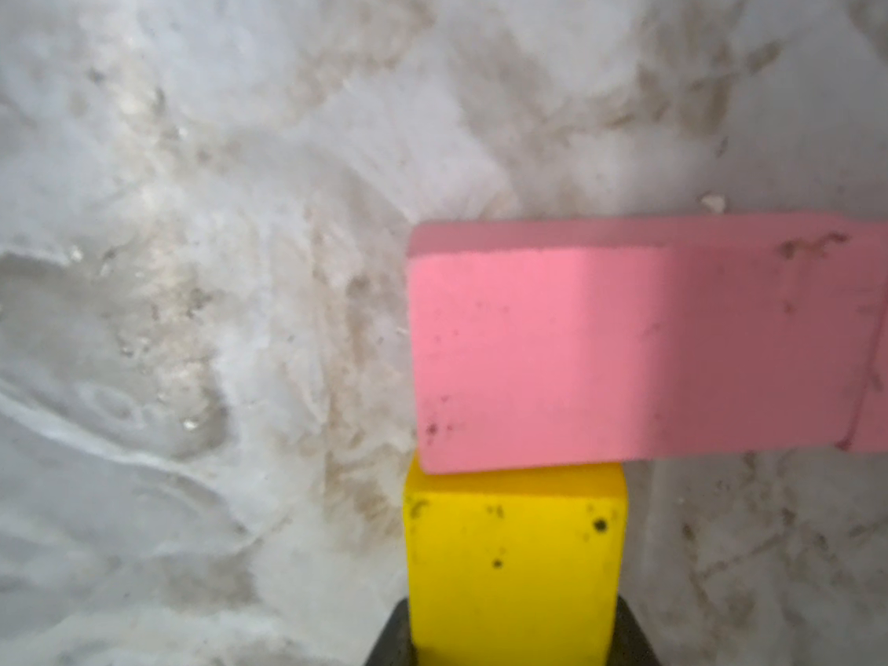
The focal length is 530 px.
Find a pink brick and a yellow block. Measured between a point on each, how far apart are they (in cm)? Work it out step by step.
Pink brick: at (624, 337), depth ≈ 6.7 cm
Yellow block: at (514, 539), depth ≈ 7.4 cm
Gap in the image plane ≈ 3.0 cm
Depth gap = 7.4 − 6.7 = 0.7 cm
Distance = √(gap in the image plane² + depth gap²) = √(3.0² + 0.7²) = 3.1 cm
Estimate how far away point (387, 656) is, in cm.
7.8
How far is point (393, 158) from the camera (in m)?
0.070
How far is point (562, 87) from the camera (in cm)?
6.9
